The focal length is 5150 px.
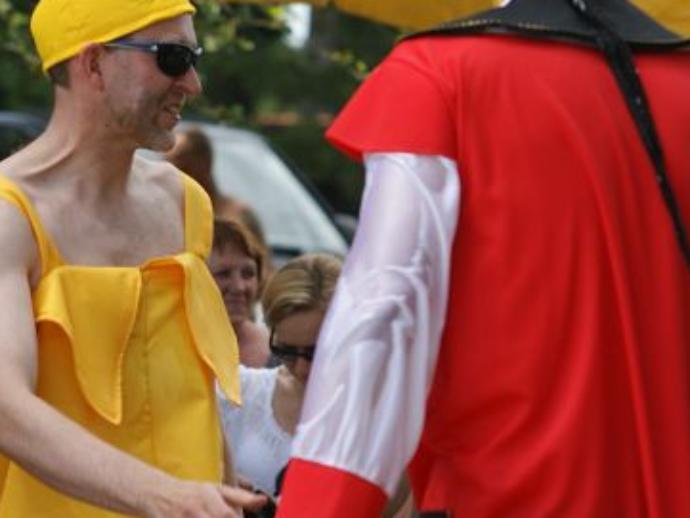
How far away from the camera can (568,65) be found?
7059mm

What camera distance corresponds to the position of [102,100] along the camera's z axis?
8.90 metres

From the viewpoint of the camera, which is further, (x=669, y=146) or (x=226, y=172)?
(x=226, y=172)

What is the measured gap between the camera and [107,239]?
8.85m

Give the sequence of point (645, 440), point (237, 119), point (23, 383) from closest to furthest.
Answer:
point (645, 440)
point (23, 383)
point (237, 119)

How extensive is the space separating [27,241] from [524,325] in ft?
5.85

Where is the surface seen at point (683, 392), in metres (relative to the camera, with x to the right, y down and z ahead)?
(0.46, 0.18, 6.99)

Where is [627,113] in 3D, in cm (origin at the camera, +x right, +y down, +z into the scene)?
(39, -20, 706)

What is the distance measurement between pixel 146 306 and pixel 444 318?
1870mm

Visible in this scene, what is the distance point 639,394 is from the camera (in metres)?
6.91

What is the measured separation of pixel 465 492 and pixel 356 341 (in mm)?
302

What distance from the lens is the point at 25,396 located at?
8140 mm

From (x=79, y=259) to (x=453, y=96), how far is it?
1850 millimetres

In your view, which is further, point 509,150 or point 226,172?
point 226,172

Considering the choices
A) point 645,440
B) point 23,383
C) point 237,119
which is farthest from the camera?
point 237,119

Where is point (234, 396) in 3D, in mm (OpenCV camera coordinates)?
(-192, 238, 8910)

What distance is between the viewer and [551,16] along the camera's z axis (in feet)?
23.4

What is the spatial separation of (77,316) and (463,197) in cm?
172

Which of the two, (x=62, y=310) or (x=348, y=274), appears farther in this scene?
(x=62, y=310)

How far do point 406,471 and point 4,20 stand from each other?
14553mm

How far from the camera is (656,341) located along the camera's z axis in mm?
6957

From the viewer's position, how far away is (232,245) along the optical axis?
47.2ft

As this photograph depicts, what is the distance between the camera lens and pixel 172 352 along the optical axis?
885cm
